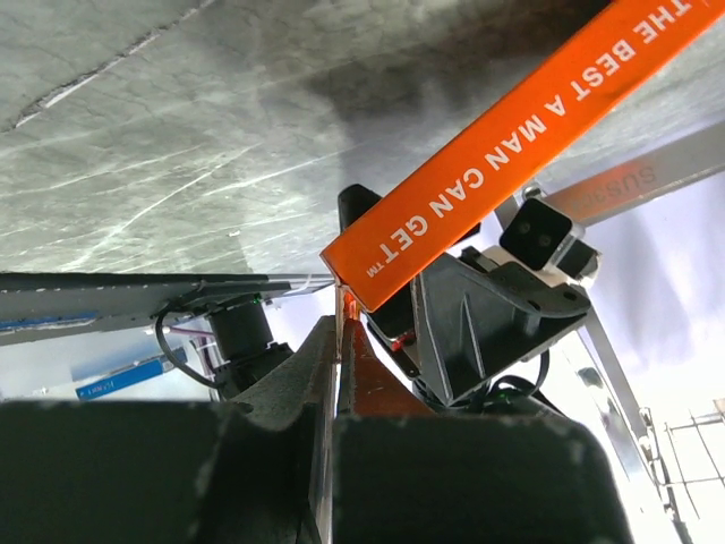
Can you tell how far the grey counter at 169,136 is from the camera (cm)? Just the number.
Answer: 15.9
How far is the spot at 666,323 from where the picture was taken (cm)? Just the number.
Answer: 63.4
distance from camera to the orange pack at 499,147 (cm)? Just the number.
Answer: 14.3
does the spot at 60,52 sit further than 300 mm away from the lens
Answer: no
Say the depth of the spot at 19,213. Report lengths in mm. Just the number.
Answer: 171
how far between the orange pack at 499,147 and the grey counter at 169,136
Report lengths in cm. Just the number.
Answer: 11.5
